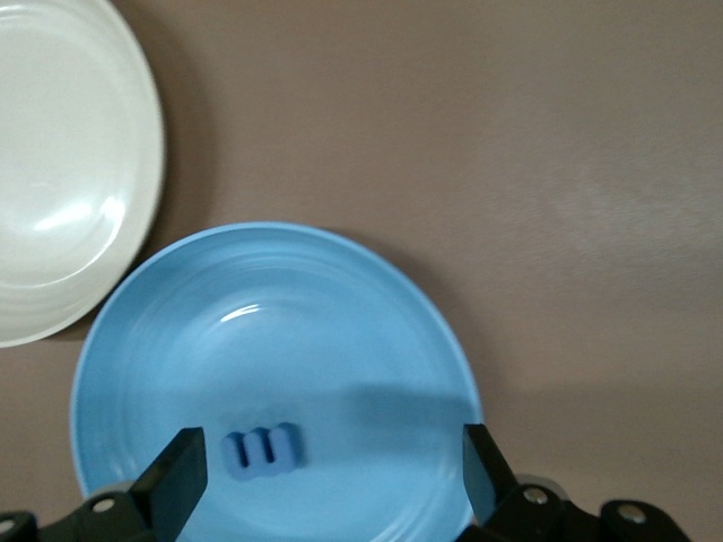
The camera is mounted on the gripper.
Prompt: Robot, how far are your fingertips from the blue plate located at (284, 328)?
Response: 0.070m

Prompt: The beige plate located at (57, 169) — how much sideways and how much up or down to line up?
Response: left by 0.156m, up by 0.107m

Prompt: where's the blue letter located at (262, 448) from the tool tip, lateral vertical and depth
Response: left by 0.039m, down by 0.034m, forward by 0.051m

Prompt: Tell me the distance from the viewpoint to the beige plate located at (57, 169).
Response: 0.236m

